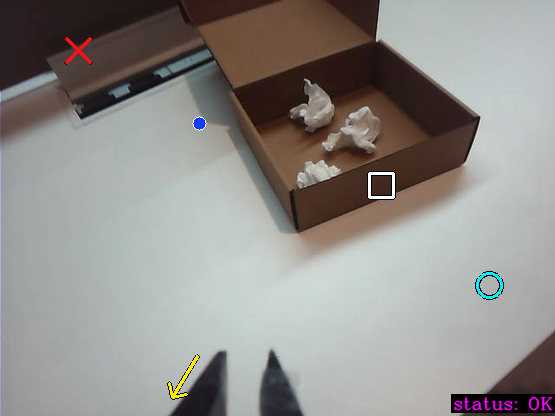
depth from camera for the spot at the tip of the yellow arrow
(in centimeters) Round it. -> From where the picture was taken, the spot at the tip of the yellow arrow is about 31cm away.
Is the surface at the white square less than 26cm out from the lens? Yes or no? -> no
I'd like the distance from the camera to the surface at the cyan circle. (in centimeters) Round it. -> The distance between the lens and the surface at the cyan circle is 34cm.
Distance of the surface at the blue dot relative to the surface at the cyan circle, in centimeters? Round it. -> From the surface at the cyan circle to the surface at the blue dot it is 39cm.
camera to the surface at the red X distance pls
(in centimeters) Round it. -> The estimated depth of the surface at the red X from the camera is 60cm.
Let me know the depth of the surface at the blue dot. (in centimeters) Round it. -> The surface at the blue dot lies at roughly 53cm from the camera.
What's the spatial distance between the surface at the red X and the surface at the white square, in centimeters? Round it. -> The Euclidean distance from the surface at the red X to the surface at the white square measures 51cm.
